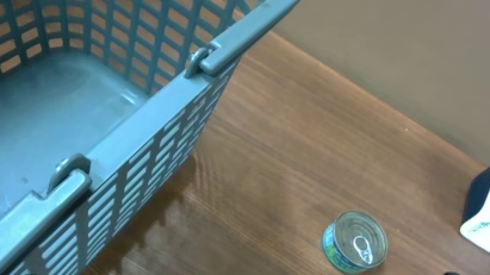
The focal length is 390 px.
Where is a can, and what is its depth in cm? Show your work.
Location: (354, 239)
Endpoints: (332, 264), (378, 223)
Apparent span = sqrt((378 - 332)^2 + (264 - 223)^2) = 62 px
Real span: about 8.2 cm
Distance from the camera = focal length * real span / apparent span = 390 * 8.2 / 62 = 51.6 cm
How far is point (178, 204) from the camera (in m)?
0.475
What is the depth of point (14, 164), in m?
0.414
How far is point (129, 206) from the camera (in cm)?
35.2
